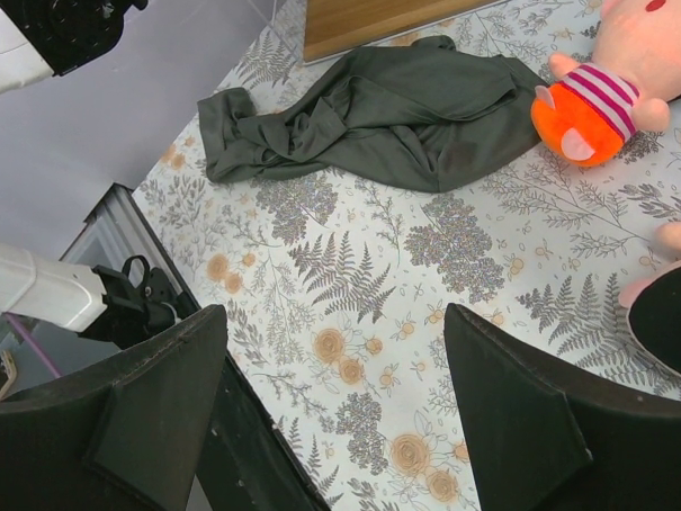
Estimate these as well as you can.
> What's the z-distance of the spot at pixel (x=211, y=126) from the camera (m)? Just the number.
0.678
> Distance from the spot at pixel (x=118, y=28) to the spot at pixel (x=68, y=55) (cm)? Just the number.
4.0
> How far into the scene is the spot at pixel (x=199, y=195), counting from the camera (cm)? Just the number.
68.7
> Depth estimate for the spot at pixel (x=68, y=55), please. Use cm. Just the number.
30.7
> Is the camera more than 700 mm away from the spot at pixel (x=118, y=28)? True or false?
false
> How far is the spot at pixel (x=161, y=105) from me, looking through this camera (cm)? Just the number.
74.0
